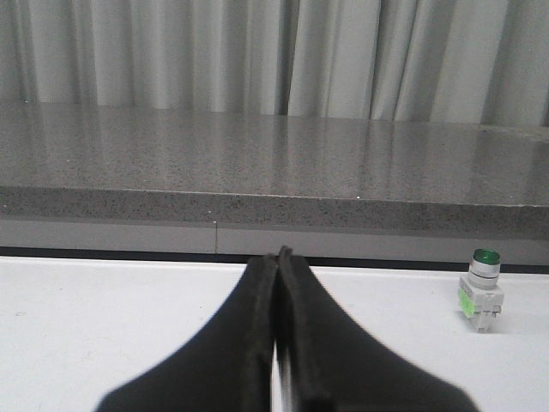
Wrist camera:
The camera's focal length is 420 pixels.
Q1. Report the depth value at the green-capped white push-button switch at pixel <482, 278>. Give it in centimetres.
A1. I'd estimate 42 cm.

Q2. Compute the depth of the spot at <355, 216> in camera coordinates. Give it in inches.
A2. 20 in.

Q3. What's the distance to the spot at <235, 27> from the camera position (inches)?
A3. Close to 41 in.

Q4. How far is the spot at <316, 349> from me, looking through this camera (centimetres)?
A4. 7 cm from the camera.

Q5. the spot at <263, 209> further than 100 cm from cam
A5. No

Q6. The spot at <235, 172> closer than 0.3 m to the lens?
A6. No

